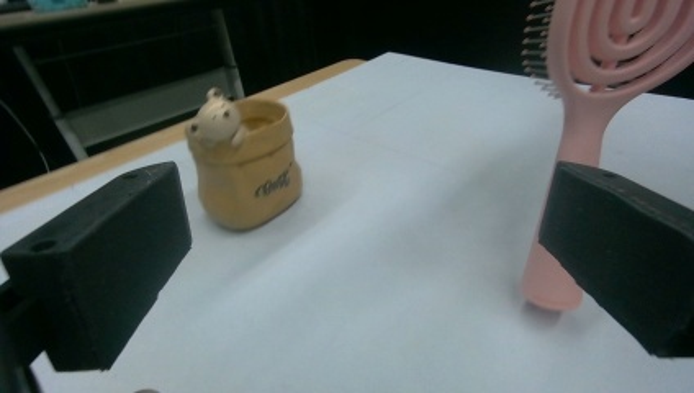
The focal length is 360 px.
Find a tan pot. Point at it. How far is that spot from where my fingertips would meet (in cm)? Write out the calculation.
Where the fingertips would meet: at (363, 181), depth: about 10.8 cm
Tan pot: at (249, 172), depth: about 25.3 cm
Ahead = object depth - fingertip depth = 25.3 - 10.8 = 14.5 cm
Right of the fingertips: about -7.5 cm
Down from the fingertips: about -1.3 cm
Straight-line distance = sqrt(ahead^2 + right^2 + down^2) = sqrt(14.5^2 + (-7.5)^2 + (-1.3)^2) = 16.4 cm
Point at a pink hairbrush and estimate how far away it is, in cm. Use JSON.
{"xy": [608, 46], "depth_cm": 14.1}
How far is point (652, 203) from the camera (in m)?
0.065
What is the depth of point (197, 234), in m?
0.280
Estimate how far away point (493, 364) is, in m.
0.182
